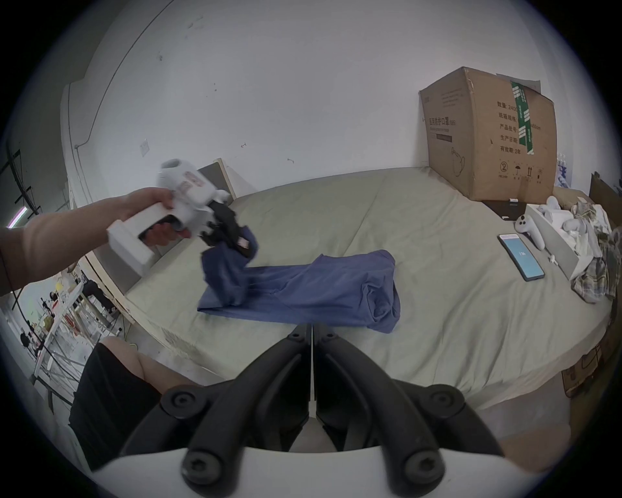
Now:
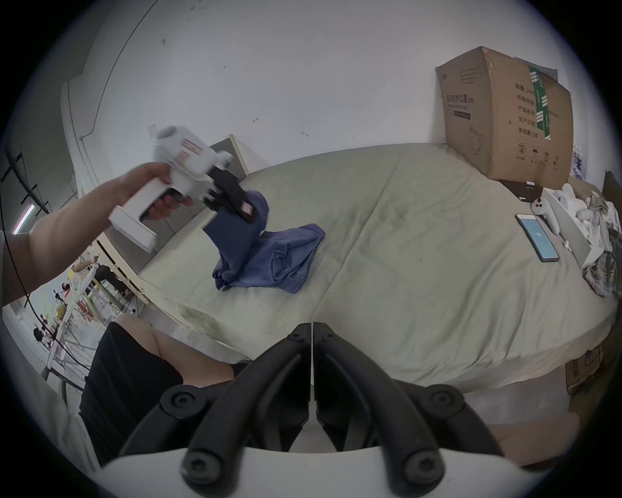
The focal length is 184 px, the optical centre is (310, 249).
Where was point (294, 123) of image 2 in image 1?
[281, 149]
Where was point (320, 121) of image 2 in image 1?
[306, 147]
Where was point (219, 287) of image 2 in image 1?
[201, 315]
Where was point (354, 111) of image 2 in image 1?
[339, 137]
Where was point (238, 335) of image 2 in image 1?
[219, 363]
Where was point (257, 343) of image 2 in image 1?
[237, 372]
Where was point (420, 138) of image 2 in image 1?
[403, 163]
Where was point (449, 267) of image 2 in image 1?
[426, 296]
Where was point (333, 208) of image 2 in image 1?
[313, 238]
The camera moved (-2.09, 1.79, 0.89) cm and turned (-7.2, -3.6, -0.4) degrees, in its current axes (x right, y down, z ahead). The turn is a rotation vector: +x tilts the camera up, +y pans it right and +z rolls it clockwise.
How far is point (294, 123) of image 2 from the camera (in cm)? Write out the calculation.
Same point in image 1: (281, 149)
Lens distortion: too large to triangulate
Depth ≈ 107.6 cm
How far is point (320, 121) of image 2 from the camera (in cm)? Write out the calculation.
Same point in image 1: (306, 147)
Lens distortion: too large to triangulate
Depth ≈ 102.2 cm
